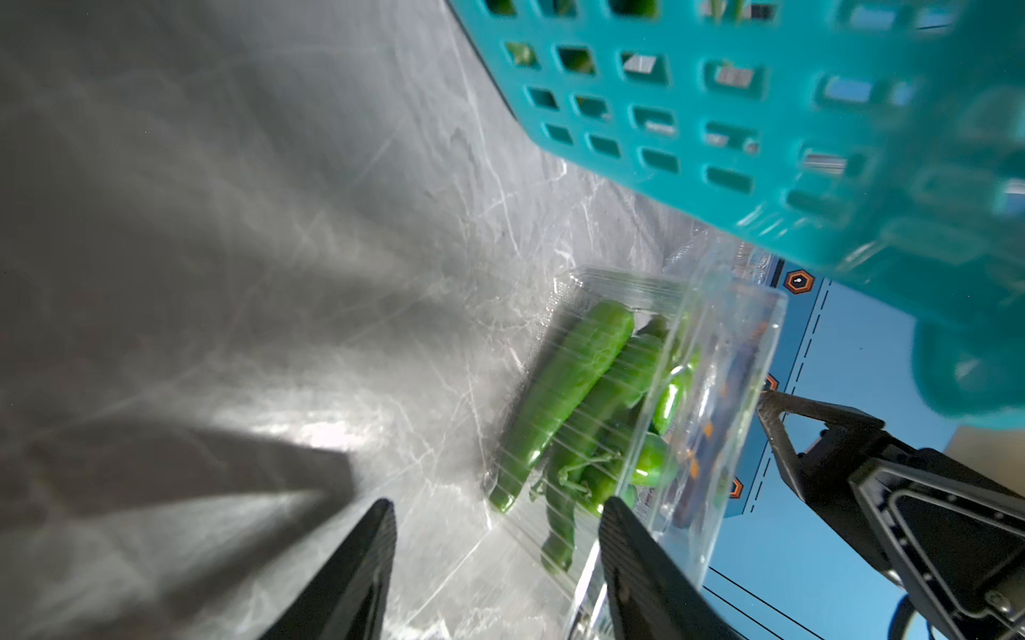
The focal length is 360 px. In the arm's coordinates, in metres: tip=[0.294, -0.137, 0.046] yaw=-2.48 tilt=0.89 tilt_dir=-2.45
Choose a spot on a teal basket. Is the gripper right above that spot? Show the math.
Teal basket: pixel (827, 125)
Going straight down, the gripper lands at: (423, 455)
Error right in the picture ≈ 0.028 m
Error up in the picture ≈ 0.088 m
Picture right, in the arm's axes = (cos(yaw), sin(yaw)) = (cos(-2.48), sin(-2.48)) = (-0.789, -0.614)
Picture up, in the arm's axes = (-sin(yaw), cos(yaw)) = (0.614, -0.789)
Move = error right · picture right + error up · picture up = 0.028 · (-0.789, -0.614) + 0.088 · (0.614, -0.789) = (0.032, -0.087) m
Goal = tip + move = (0.294, -0.137) + (0.032, -0.087) = (0.326, -0.224) m
Length of the move = √(0.032² + (-0.087)²) = 0.093 m
Lined up (within 0.02 m)? 0.093 ≥ 0.02, so no
